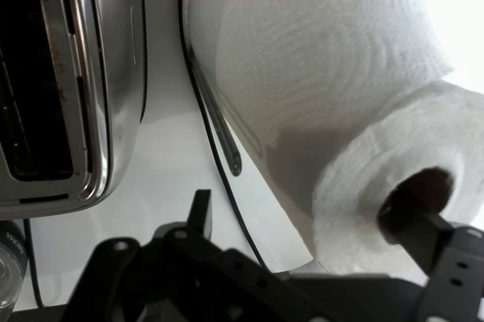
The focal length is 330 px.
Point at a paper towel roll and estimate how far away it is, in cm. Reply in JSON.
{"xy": [325, 68], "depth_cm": 16.0}
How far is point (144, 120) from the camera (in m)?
0.402
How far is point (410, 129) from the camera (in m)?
0.137
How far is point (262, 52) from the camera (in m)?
0.194
